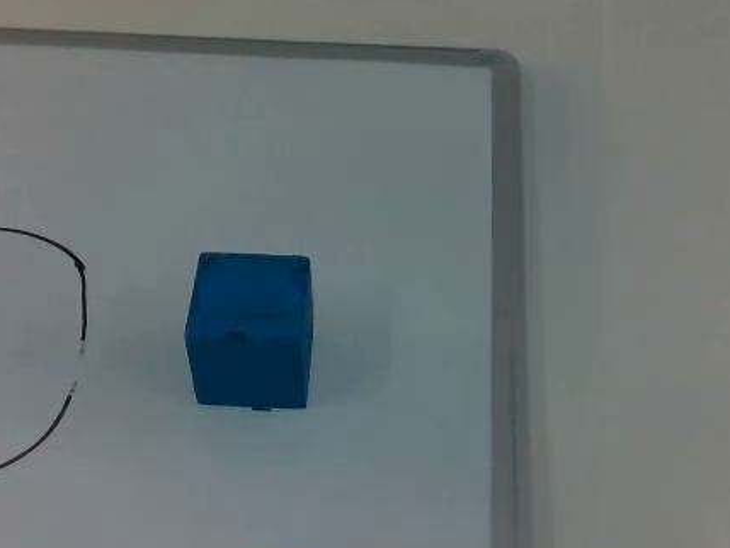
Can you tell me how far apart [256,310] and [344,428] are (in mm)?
68

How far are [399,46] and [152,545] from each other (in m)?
0.364

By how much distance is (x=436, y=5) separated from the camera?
27.70 inches

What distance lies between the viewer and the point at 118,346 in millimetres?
488

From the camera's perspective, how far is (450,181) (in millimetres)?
570

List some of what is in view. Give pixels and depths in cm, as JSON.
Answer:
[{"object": "blue cube", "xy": [250, 331], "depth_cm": 42.5}]

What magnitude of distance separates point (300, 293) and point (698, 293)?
0.685ft

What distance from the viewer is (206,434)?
0.452 metres

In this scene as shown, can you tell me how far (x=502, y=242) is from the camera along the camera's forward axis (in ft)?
1.765

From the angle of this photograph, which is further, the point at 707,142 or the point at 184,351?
the point at 707,142

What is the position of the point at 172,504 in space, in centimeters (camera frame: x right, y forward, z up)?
(-8.0, 42.7, -9.7)

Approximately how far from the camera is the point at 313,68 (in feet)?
2.103

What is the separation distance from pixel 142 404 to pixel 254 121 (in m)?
0.208

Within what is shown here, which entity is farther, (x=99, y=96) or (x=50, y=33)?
(x=50, y=33)

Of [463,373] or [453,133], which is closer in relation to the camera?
[463,373]

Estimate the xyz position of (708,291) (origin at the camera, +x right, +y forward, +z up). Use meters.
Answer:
(0.170, 0.521, -0.009)

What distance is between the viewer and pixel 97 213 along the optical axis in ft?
1.812

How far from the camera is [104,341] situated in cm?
49.0
